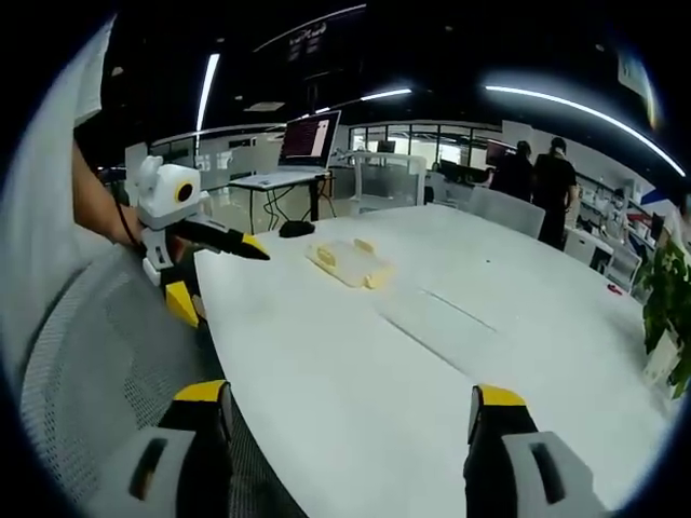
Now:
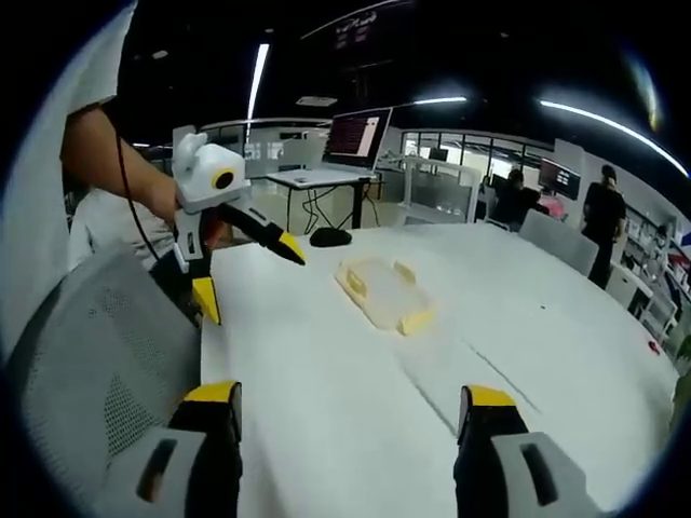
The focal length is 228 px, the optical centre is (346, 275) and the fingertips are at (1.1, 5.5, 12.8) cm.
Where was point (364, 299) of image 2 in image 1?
[334, 268]
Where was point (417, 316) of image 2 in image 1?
[379, 274]
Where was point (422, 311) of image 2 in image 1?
[383, 270]
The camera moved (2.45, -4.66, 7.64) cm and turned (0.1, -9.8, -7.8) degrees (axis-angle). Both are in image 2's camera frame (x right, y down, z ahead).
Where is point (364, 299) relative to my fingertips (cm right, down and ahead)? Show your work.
Same point in image 1: (334, 268)
Lens distortion: small
With the camera's turn undone = (334, 268) rotated by (-0.1, 9.8, 7.8) degrees = (374, 269)
Parallax in y = 269 − 299 = -30 px
Pixels from centre = 269 − 275 = -6 px
Depth = (focal length × move down − pixels from centre × move ahead) / parallax = (228 × (-4.66) − (-6) × 7.64) / (-30) = (-1062.48 − (-45.84)) / (-30) = -1016.64 / (-30) = 33.9 cm
Right of the camera = (x − centre x) × depth / focal length = (364 − 346) × 33.9 / 228 = 2.7 cm
Down from the camera = (y − centre y) × depth / focal length = (299 − 275) × 33.9 / 228 = 3.6 cm
From the fingertips = (right, down, depth) − fingertips = (2.7, 3.6, 33.9) − (1.1, 5.5, 12.8) = (1.6, -1.9, 21.1) cm
Between the fingers? no
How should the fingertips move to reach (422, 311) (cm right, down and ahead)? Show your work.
Same point in image 1: (383, 270)
Lens distortion: small
With the camera's turn undone = (383, 270) rotated by (-0.1, 9.8, 7.8) degrees = (425, 278)
Parallax in y = 278 − 311 = -33 px
Pixels from centre = 278 − 275 = 3 px
Depth = (focal length × move down − pixels from centre × move ahead) / parallax = (228 × (-4.66) − 3 × 7.64) / (-33) = (-1062.48 − 22.92) / (-33) = -1085.4 / (-33) = 32.9 cm
Right of the camera ≈ 11.6 cm
Down from the camera ≈ 5.4 cm
From the fingertips = (right, down, depth) − fingertips = (11.6, 5.4, 32.9) − (1.1, 5.5, 12.8) = (10.5, -0.1, 20.1) cm
Between the fingers? no
